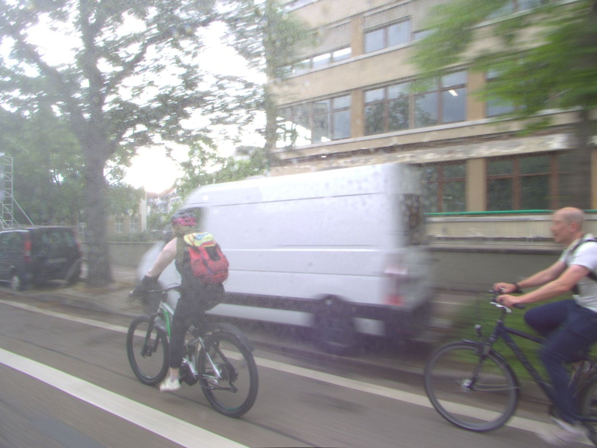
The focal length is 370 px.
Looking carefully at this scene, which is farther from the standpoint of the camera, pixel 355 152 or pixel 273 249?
pixel 355 152

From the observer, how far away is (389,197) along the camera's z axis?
456 cm

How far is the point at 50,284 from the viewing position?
11.2 meters

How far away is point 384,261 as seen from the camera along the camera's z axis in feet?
14.7

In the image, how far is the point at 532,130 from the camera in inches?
286

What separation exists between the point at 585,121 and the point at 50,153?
12.7m

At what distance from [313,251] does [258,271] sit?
38.6 inches

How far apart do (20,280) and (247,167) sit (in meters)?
36.4

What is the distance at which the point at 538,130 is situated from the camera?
716cm

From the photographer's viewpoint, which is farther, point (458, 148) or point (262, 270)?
point (458, 148)

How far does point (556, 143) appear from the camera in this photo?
15036 mm

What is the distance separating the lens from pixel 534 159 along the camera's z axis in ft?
53.0

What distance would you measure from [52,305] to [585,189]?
9.99m

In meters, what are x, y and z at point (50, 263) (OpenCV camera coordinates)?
(-7.21, 1.10, 10.65)

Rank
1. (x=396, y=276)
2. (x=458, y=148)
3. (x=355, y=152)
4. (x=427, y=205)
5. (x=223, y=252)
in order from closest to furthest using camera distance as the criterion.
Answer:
(x=223, y=252) < (x=396, y=276) < (x=427, y=205) < (x=458, y=148) < (x=355, y=152)

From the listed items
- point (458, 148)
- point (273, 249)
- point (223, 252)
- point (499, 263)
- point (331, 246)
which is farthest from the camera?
point (458, 148)

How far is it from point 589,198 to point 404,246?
209 centimetres

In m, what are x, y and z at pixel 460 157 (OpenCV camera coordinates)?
(7.50, -2.95, 16.97)

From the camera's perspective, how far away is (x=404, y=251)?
14.9 feet

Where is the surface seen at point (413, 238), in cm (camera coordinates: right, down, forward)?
(141, 17, 446)

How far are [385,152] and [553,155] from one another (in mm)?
7253

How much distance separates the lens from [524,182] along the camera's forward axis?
15826 millimetres

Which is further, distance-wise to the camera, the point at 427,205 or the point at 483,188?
the point at 483,188
